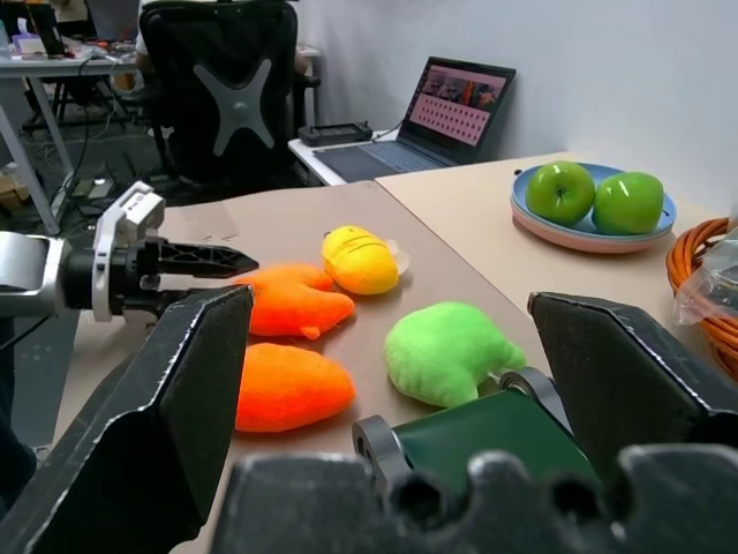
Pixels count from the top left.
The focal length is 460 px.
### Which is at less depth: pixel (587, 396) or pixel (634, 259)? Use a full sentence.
Of pixel (634, 259) and pixel (587, 396), the one nearer the lens is pixel (587, 396).

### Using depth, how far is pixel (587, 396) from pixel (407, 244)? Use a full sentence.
The distance separating pixel (587, 396) and pixel (407, 244) is roughly 46.8 cm.

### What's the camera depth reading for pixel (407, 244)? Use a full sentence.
The depth of pixel (407, 244) is 54.6 cm.

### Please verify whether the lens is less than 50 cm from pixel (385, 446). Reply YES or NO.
YES.

